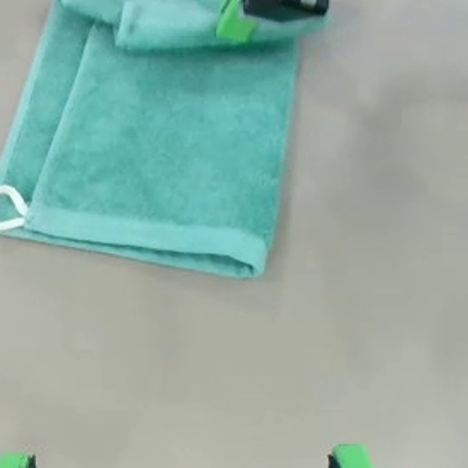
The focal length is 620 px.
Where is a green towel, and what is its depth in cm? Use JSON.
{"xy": [143, 154], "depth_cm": 40.6}
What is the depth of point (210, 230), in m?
0.39
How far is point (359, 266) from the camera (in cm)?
40.2
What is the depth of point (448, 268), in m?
0.41
